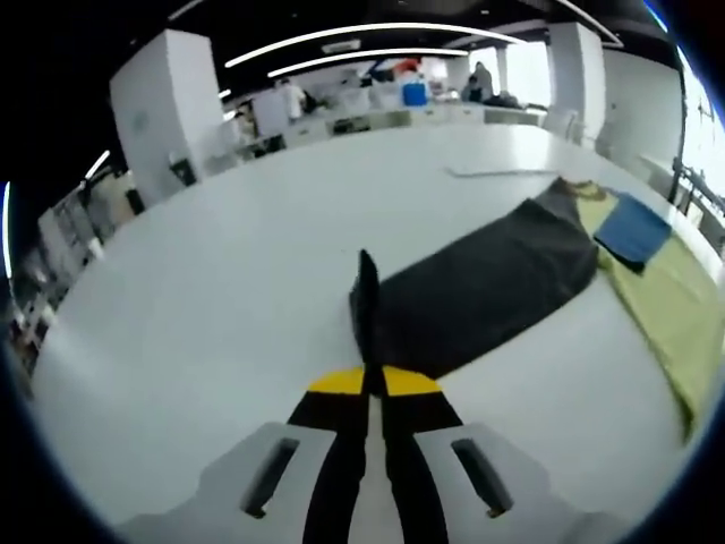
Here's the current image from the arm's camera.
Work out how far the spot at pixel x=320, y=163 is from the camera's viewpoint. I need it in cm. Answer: 54.3
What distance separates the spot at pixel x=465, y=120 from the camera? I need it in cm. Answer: 190.3
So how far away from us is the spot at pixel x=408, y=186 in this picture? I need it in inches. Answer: 13.9
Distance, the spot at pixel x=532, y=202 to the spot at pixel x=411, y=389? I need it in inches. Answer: 11.2
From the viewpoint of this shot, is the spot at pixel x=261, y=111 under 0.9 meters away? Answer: Nope
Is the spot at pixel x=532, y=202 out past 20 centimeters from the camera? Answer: Yep
